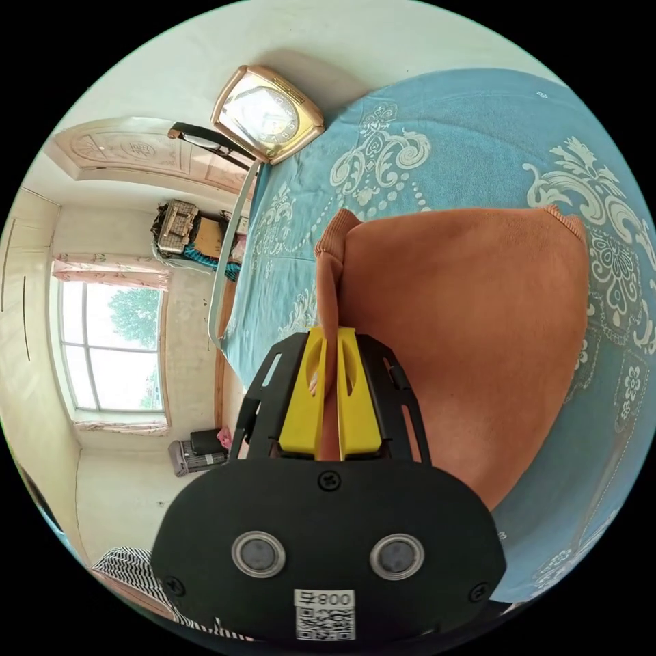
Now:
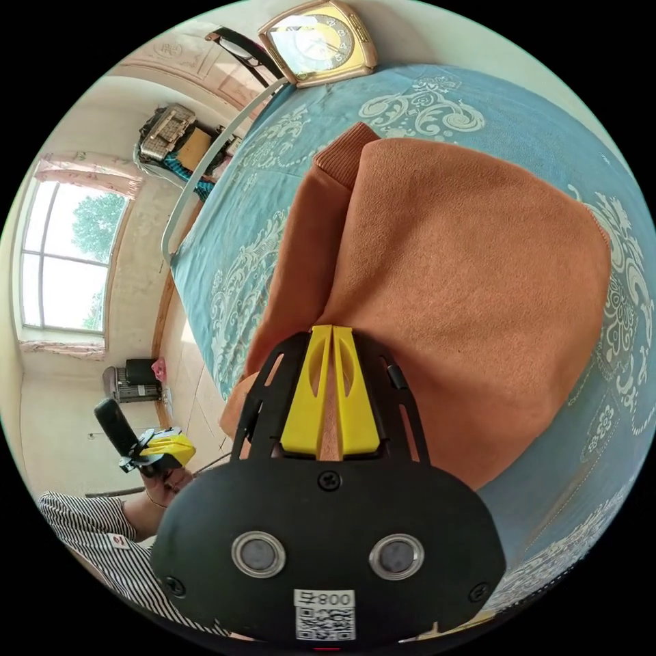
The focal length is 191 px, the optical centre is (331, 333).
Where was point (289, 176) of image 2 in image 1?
[297, 260]
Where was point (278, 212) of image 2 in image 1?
[299, 295]
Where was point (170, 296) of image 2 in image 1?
[223, 369]
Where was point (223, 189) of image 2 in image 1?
[247, 278]
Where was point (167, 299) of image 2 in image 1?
[220, 373]
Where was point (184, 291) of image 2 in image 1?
[240, 369]
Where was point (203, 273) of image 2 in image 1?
[253, 353]
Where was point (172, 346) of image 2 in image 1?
[234, 414]
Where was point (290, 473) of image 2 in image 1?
on the gripper
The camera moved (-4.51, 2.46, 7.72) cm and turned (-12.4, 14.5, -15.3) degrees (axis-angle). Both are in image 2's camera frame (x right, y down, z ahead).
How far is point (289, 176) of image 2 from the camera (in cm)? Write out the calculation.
Same point in image 1: (297, 260)
Lens distortion: too large to triangulate
Depth ≈ 37.0 cm
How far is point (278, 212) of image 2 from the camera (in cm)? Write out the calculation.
Same point in image 1: (299, 295)
Lens distortion: too large to triangulate
Depth ≈ 37.4 cm
